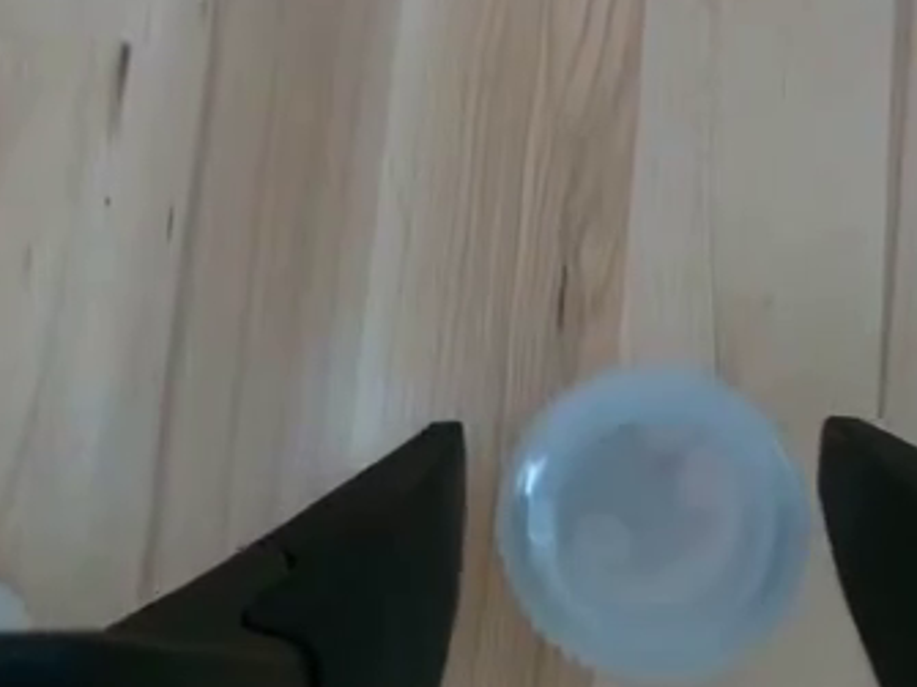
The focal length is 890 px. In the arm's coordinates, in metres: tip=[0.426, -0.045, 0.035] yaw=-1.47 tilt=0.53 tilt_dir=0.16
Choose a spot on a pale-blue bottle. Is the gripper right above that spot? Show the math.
Pale-blue bottle: at (650, 526)
Spot straight below the gripper: (633, 465)
Gap right in the image ≈ 0.002 m
Gap up in the image ≈ -0.009 m
Image right, in the arm's axes = (cos(yaw), sin(yaw)) = (cos(-1.47), sin(-1.47)) = (0.101, -0.995)
Image up, in the arm's axes = (-sin(yaw), cos(yaw)) = (0.995, 0.101)
Move = gap right · image right + gap up · image up = 0.002 · (0.101, -0.995) + (-0.009) · (0.995, 0.101) = (-0.009, -0.003) m
Goal = tip + move = (0.426, -0.045) + (-0.009, -0.003) = (0.417, -0.048) m
Distance to move = √((-0.009)² + (-0.003)²) = 0.009 m
Lined up (within 0.02 m)? 0.009 < 0.02, so yes
